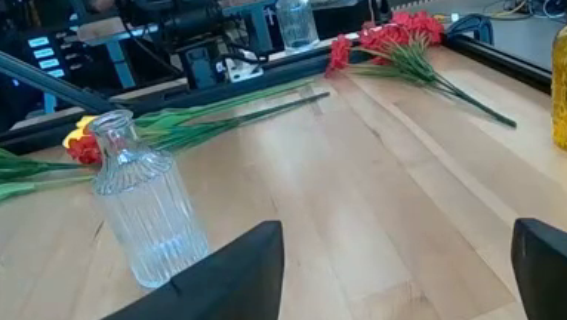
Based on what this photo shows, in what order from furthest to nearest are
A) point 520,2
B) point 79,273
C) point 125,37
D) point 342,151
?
1. point 520,2
2. point 125,37
3. point 342,151
4. point 79,273

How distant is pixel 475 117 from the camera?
0.481 m

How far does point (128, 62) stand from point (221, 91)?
4.692ft

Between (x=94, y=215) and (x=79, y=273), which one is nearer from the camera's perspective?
(x=79, y=273)

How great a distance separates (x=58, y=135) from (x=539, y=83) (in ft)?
2.156

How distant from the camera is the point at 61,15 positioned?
83.65 inches

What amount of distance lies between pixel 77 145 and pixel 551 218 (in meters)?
0.534

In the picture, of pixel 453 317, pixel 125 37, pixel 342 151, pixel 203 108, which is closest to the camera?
pixel 453 317

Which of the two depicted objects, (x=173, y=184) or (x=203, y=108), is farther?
(x=203, y=108)

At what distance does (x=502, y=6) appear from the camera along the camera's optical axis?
406.5 cm

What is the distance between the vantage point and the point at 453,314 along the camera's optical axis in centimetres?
27.1

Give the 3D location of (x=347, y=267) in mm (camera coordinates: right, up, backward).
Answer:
(46, -75, -335)

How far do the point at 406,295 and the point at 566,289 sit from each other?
0.229 m

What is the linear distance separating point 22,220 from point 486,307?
1.567 feet

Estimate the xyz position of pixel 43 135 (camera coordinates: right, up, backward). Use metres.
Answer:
(-0.343, 0.035, -0.745)

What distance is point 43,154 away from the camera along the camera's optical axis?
72.3 centimetres

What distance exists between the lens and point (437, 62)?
25.84 inches

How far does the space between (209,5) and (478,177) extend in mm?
457

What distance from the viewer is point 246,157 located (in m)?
0.540

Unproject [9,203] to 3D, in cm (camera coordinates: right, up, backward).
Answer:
(-31.0, -5.0, -59.4)

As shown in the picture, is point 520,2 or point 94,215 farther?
point 520,2

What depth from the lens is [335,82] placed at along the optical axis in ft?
2.268

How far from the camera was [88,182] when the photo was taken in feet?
1.929
